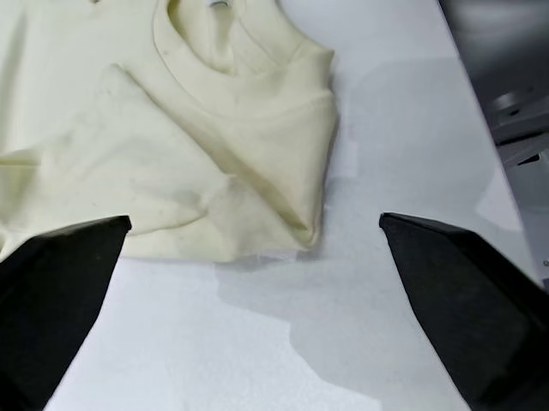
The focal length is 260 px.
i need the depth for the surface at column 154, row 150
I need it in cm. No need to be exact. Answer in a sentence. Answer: In this image, the depth of the surface at column 154, row 150 is roughly 17cm.
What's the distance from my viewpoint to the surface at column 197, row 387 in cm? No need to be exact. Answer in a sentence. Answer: Relative to the camera, the surface at column 197, row 387 sits at a depth of 14cm.
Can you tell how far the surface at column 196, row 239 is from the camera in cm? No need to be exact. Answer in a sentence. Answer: The estimated depth of the surface at column 196, row 239 from the camera is 14cm.
